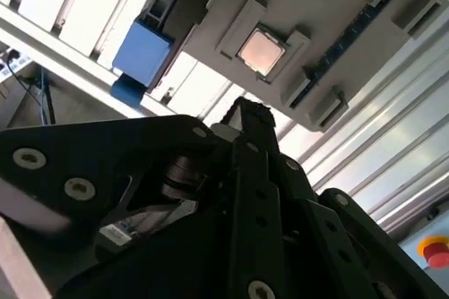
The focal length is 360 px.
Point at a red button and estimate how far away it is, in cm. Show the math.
Position in the image: (438, 256)
Edges: (433, 243), (445, 267)
Span in the image = sqrt((445 - 433)^2 + (267 - 243)^2) = 27 px
Real span: about 3.0 cm
Distance from the camera = focal length * real span / span in the image = 360 * 3.0 / 27 = 40.0 cm
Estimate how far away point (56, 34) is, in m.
0.336
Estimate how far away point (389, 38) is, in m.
0.309
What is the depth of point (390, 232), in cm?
45.2
